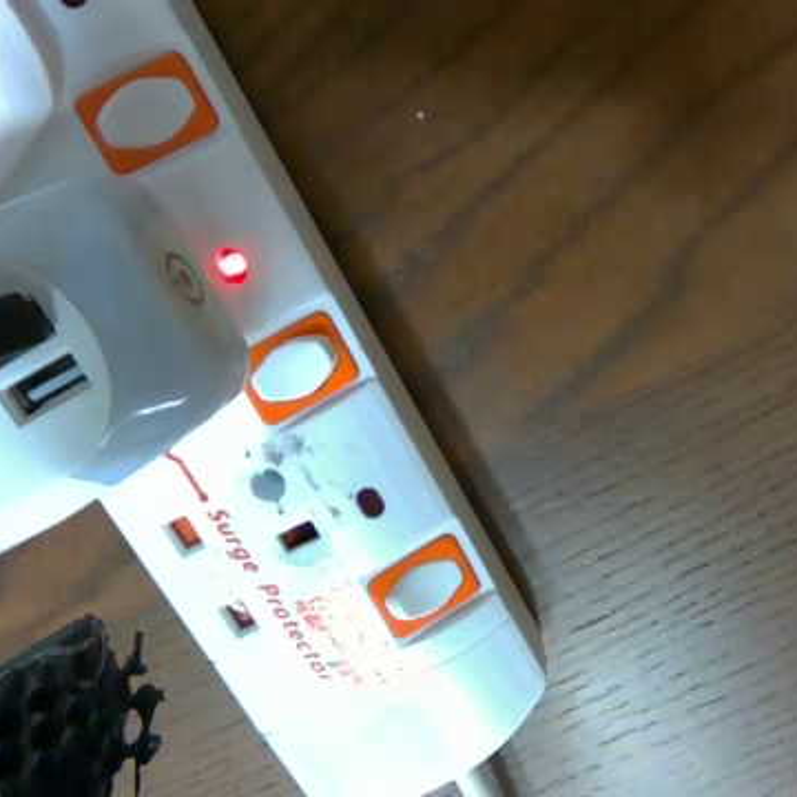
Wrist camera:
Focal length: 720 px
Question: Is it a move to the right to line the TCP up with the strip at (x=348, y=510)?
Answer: No.

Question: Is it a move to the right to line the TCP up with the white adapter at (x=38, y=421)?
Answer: No.

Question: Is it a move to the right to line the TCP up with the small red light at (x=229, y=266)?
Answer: No.

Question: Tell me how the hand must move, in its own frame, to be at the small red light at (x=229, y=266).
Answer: Left 4.3 centimeters; up 3.6 centimeters; forward 6.5 centimeters.

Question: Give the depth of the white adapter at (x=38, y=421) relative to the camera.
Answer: ~11.1 centimeters.

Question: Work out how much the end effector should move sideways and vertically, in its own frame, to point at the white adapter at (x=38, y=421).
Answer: Left 6.4 centimeters; up 2.1 centimeters.

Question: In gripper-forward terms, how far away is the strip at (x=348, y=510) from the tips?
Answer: ~5.5 centimeters.

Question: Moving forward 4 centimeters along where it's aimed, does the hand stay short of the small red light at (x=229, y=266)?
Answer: Yes.

